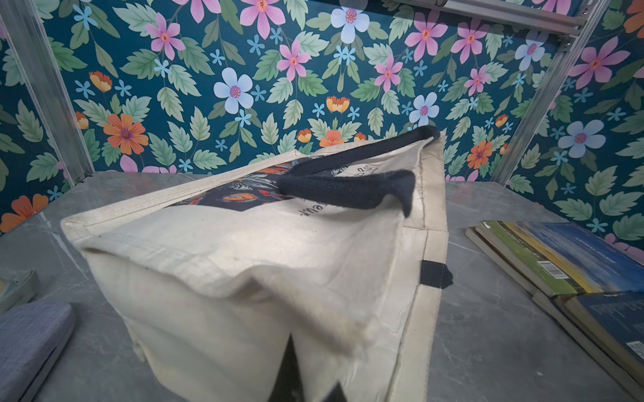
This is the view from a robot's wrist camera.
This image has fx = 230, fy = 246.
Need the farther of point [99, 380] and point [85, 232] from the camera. point [99, 380]
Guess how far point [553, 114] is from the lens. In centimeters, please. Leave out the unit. 62.0
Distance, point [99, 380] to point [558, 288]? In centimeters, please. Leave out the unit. 53.4
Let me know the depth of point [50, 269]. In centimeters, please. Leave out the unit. 28.0
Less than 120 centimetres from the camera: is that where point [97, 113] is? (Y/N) Y.
